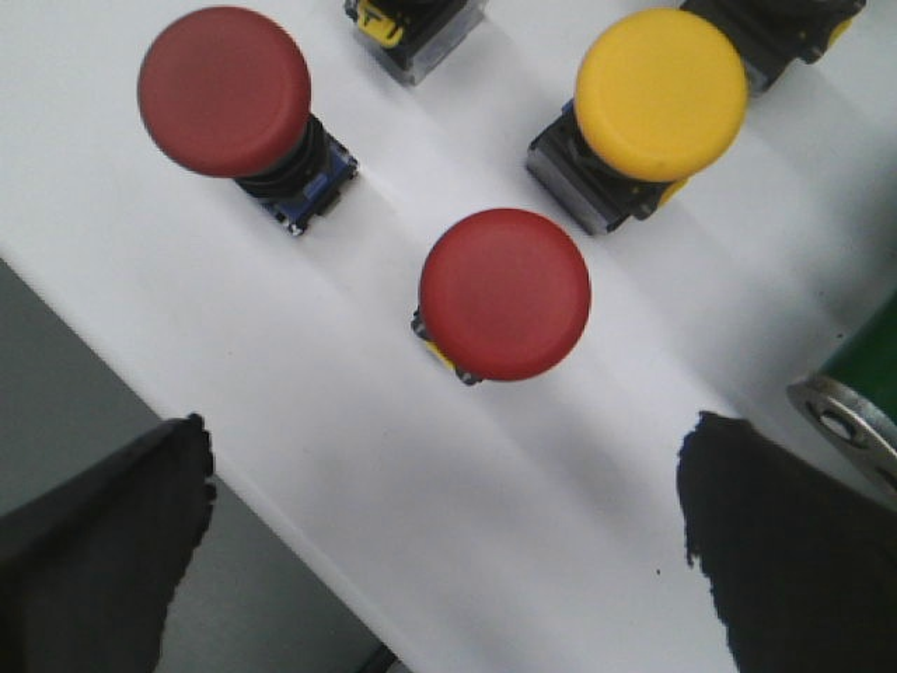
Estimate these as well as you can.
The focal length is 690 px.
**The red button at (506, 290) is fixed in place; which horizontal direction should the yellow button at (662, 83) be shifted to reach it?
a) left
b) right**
a)

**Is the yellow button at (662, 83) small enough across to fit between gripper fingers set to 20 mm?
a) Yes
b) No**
b)

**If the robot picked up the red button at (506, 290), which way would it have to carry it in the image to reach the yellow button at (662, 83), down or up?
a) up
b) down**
a)

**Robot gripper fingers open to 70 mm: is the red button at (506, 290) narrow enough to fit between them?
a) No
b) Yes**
b)

